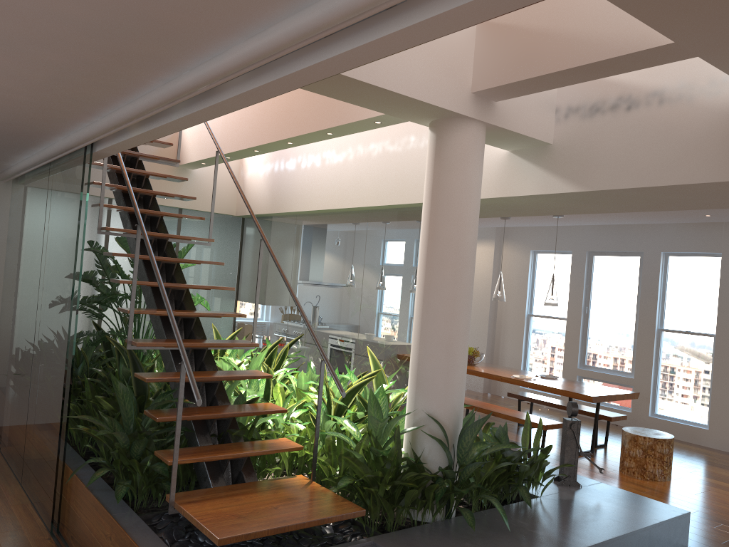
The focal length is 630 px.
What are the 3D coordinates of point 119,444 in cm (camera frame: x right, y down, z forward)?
(-133, 93, 343)

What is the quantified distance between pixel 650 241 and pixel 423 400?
19.7 feet

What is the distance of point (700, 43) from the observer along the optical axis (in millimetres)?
2564

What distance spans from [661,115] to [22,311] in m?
4.62

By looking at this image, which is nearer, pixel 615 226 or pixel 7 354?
pixel 7 354

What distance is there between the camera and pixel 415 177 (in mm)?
4901

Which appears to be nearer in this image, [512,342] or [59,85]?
[59,85]

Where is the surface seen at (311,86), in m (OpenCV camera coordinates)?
(-0.26, -0.93, 3.14)

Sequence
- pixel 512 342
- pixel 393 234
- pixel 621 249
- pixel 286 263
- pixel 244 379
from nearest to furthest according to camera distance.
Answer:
1. pixel 244 379
2. pixel 393 234
3. pixel 286 263
4. pixel 621 249
5. pixel 512 342

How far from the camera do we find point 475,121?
11.5 feet

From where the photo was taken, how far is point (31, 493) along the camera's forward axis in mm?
4164

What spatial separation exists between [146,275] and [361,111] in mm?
1805

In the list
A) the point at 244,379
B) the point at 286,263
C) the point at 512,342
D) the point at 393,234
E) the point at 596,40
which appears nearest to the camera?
the point at 596,40

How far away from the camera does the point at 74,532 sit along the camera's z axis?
140 inches

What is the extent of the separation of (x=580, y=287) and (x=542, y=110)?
571 cm

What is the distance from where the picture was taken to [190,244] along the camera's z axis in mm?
5756

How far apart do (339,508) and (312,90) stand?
2.07 m

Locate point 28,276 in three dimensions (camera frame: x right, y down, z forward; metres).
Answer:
(-2.55, 0.02, 4.79)

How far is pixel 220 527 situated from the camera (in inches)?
106

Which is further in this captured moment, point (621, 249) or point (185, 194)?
point (621, 249)

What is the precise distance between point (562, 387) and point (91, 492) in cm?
472

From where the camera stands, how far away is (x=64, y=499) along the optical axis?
3783 millimetres

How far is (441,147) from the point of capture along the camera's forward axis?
11.6ft
